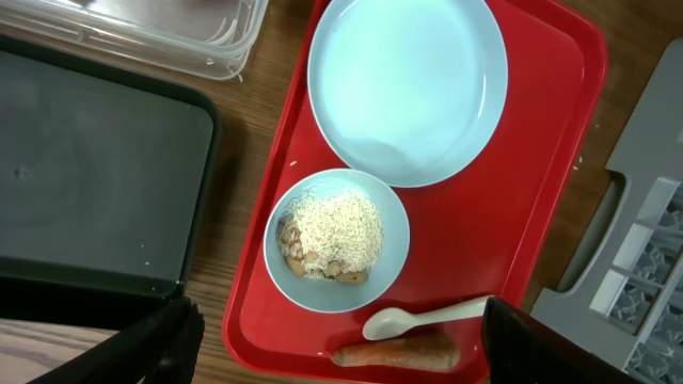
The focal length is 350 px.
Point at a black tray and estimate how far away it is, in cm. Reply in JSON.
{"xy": [77, 286], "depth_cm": 27.6}
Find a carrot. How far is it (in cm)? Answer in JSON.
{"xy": [428, 352], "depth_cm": 34.4}
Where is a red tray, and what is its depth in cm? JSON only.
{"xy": [480, 214], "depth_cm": 35.6}
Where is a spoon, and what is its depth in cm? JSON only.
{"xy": [392, 320], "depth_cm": 34.1}
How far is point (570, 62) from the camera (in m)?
0.350
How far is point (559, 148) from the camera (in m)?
0.362
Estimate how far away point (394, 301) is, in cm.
35.0
